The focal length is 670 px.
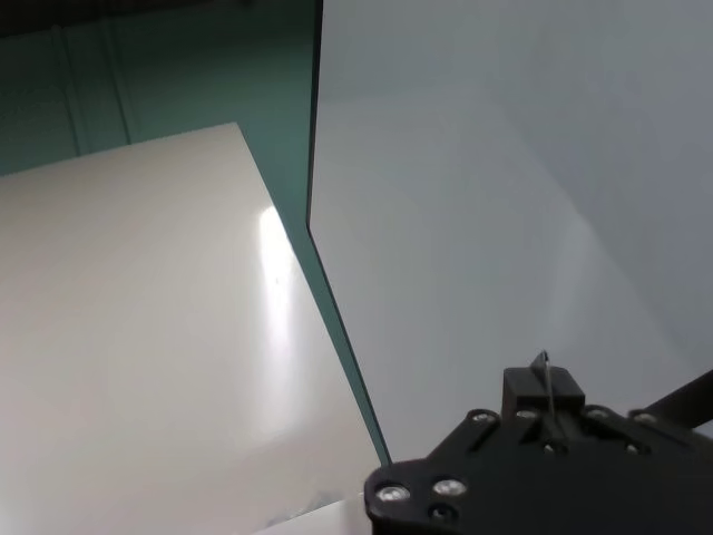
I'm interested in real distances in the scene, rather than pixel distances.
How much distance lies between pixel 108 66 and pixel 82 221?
2.184 feet

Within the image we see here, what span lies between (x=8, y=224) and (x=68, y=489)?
726 millimetres

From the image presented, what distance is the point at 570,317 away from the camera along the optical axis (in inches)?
13.67

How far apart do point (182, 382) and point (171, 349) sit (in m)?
0.089

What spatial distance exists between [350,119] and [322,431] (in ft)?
2.588

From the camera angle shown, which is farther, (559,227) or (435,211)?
(435,211)

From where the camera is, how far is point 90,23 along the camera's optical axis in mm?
2149

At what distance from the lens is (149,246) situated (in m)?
1.594

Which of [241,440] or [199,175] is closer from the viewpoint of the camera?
[241,440]

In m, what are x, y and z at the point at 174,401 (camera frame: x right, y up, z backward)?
(-0.378, -0.246, -1.333)

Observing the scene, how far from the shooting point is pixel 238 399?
1.336m

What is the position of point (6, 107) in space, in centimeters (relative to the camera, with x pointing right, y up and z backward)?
(-103.9, 48.8, -196.3)

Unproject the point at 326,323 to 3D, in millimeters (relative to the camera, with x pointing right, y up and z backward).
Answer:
(-98, -116, -1668)

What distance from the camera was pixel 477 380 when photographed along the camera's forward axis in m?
0.498

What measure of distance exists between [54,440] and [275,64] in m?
1.320

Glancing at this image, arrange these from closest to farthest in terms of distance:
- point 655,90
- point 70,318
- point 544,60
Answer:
point 655,90 → point 544,60 → point 70,318

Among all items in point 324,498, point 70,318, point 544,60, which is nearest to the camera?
point 544,60

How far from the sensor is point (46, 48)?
208.4 centimetres

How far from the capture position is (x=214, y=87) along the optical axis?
2.052 meters

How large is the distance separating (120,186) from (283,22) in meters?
0.851

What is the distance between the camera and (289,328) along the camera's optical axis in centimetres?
145.4

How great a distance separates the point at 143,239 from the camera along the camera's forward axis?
5.278 ft

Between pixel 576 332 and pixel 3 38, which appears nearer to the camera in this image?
pixel 576 332
